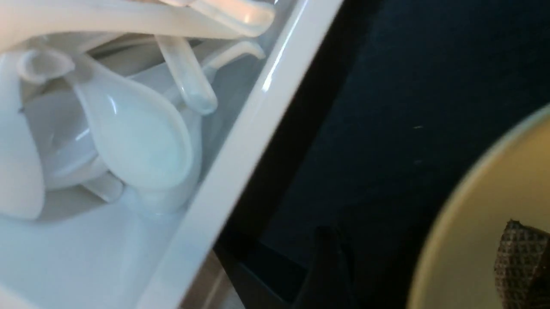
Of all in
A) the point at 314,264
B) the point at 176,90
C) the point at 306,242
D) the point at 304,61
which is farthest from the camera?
the point at 306,242

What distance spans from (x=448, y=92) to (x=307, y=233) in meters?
0.11

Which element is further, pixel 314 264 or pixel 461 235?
pixel 461 235

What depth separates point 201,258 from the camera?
0.472 ft

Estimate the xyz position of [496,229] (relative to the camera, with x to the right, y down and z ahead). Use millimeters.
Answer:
(88, 28, 156)

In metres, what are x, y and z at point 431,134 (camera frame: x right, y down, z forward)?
(0.086, -0.014, 0.216)

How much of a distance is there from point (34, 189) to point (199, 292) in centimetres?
11.3

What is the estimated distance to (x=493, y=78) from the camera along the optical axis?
8.30 inches

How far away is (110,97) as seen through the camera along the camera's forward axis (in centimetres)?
17.6

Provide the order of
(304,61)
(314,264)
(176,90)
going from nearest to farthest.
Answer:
1. (314,264)
2. (304,61)
3. (176,90)

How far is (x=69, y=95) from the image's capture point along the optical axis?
185mm

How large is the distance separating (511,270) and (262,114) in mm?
92

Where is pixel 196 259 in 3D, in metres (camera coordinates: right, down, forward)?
(-0.030, 0.037, 0.144)

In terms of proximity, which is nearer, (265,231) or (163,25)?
(163,25)

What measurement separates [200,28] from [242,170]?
0.07 metres

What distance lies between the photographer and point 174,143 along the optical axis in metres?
0.17

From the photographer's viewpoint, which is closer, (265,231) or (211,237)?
(211,237)

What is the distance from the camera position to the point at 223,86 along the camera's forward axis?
0.19 metres

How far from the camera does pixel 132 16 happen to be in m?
0.16

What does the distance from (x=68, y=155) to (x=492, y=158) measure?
0.606ft

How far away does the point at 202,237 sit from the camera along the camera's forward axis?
143mm

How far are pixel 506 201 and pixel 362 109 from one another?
0.09 meters

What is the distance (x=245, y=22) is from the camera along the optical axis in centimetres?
16.6
